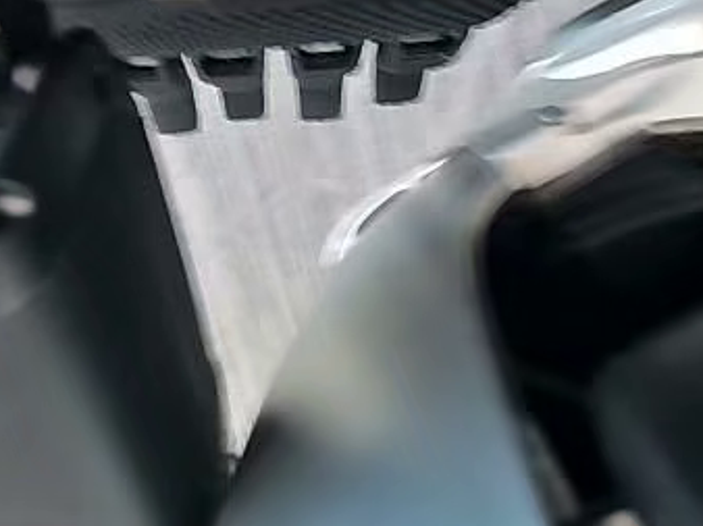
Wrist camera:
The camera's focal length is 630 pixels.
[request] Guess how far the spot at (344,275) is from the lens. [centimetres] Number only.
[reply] 8.7
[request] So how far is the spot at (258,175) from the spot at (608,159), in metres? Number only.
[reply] 0.703
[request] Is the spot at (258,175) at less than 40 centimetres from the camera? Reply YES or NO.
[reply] NO
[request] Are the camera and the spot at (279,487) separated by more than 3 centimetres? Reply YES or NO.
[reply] YES
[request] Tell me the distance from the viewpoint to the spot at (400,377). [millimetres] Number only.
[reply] 70
